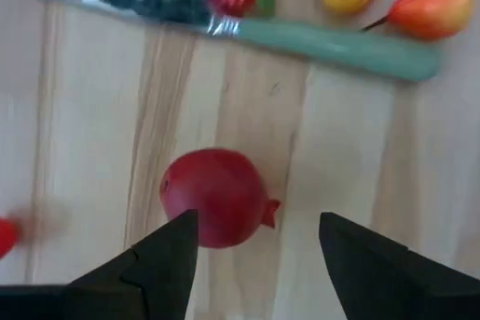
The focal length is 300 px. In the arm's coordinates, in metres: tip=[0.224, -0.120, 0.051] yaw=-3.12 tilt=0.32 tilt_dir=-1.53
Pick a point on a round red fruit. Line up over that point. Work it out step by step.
Round red fruit: pixel (215, 198)
Where the gripper would land: (257, 214)
Offset right in the picture ≈ -0.018 m
Offset up in the picture ≈ 0.007 m
Picture right, in the arm's axes = (cos(yaw), sin(yaw)) = (cos(-3.12), sin(-3.12)) = (-1.000, -0.022)
Picture up, in the arm's axes = (-sin(yaw), cos(yaw)) = (0.022, -1.000)
Move = offset right × picture right + offset up × picture up = -0.018 × (-1.000, -0.022) + 0.007 × (0.022, -1.000) = (0.018, -0.007) m
Target = tip + move = (0.224, -0.120) + (0.018, -0.007) = (0.242, -0.127) m
Distance to move = √(0.018² + (-0.007)²) = 0.019 m
Lined up to begin with (within 0.02 m)? 0.019 < 0.02, so yes
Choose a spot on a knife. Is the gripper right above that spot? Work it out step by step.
Knife: pixel (341, 48)
Where the gripper would land: (257, 214)
Offset right in the picture ≈ 0.042 m
Offset up in the picture ≈ 0.076 m
Picture right, in the arm's axes = (cos(yaw), sin(yaw)) = (cos(-3.12), sin(-3.12)) = (-1.000, -0.022)
Picture up, in the arm's axes = (-sin(yaw), cos(yaw)) = (0.022, -1.000)
Move = offset right × picture right + offset up × picture up = 0.042 × (-1.000, -0.022) + 0.076 × (0.022, -1.000) = (-0.040, -0.077) m
Target = tip + move = (0.224, -0.120) + (-0.040, -0.077) = (0.184, -0.197) m
Distance to move = √((-0.040)² + (-0.077)²) = 0.087 m
Lined up (within 0.02 m)? 0.087 ≥ 0.02, so no
